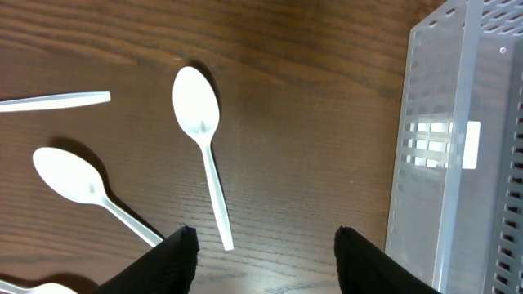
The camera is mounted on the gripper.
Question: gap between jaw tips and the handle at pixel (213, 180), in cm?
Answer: It's 15.6 cm.

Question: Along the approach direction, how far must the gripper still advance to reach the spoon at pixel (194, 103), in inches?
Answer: That'd be 6.0 in.

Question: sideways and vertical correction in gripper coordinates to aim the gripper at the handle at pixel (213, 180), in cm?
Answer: It's 4.6 cm left and 6.3 cm down in the gripper's frame.

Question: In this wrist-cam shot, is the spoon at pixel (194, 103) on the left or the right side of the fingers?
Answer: Left, judging by the image.

